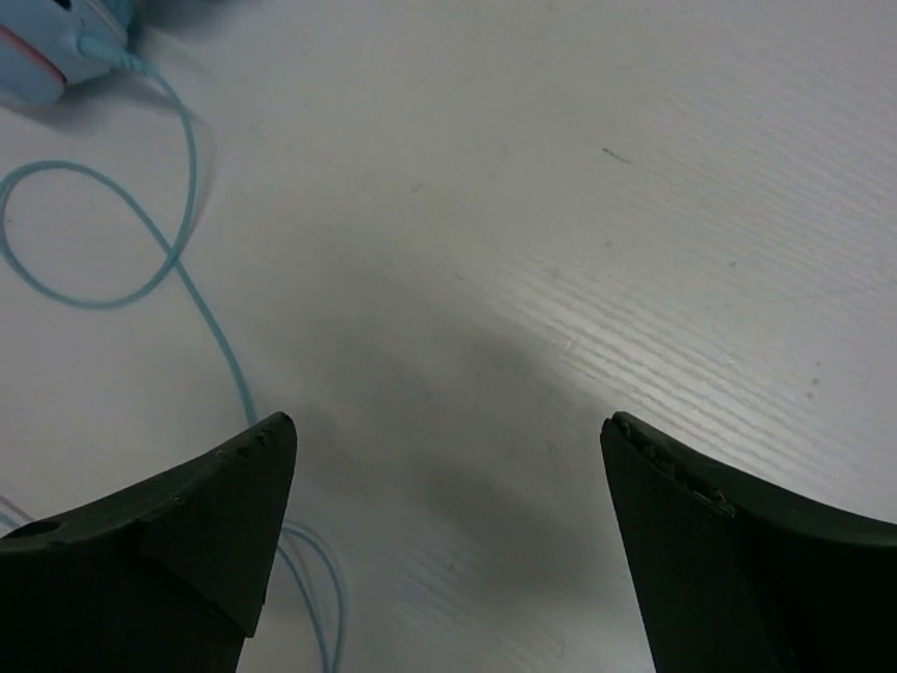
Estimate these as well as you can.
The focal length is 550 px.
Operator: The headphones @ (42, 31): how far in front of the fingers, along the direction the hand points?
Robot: 0.112 metres
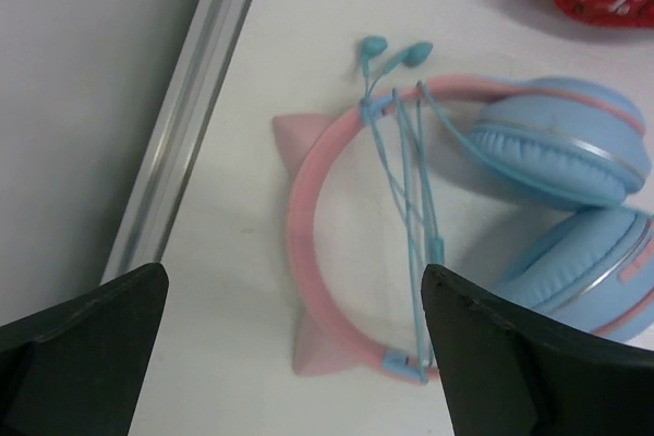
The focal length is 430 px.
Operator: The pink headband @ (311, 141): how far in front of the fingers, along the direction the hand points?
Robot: 0.145 metres
